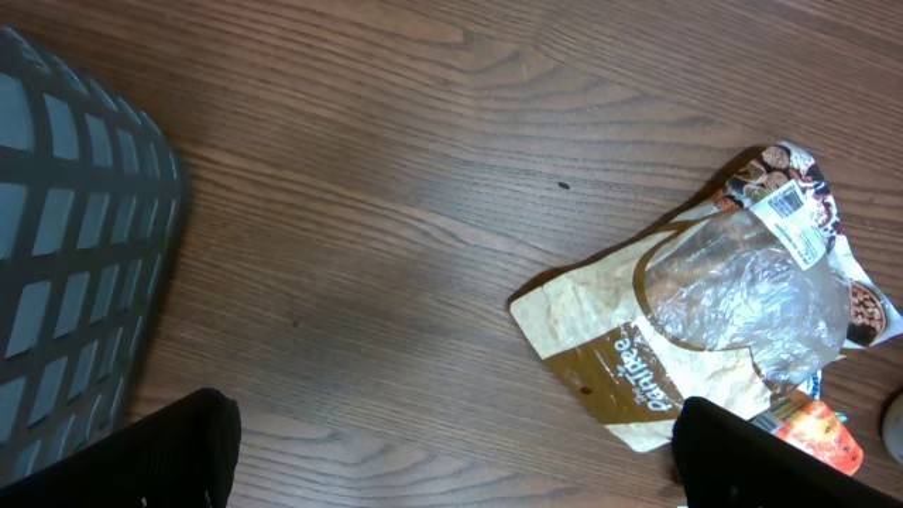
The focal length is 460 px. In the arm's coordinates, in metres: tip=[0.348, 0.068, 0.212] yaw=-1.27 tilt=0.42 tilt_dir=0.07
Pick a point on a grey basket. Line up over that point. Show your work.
Grey basket: at (92, 181)
Going straight down, the gripper lands at: (419, 287)
Offset right in the picture ≈ -0.134 m
Offset up in the picture ≈ 0.058 m
Picture right, in the arm's axes = (cos(yaw), sin(yaw)) = (cos(-1.27), sin(-1.27)) = (0.296, -0.955)
Picture up, in the arm's axes = (-sin(yaw), cos(yaw)) = (0.955, 0.296)
Move = offset right × picture right + offset up × picture up = -0.134 × (0.296, -0.955) + 0.058 × (0.955, 0.296) = (0.016, 0.145) m
Target = tip + move = (0.348, 0.068) + (0.016, 0.145) = (0.364, 0.213) m
Length of the move = √(0.016² + 0.145²) = 0.146 m
Lined up to begin with (within 0.02 m)? 0.146 ≥ 0.02, so no
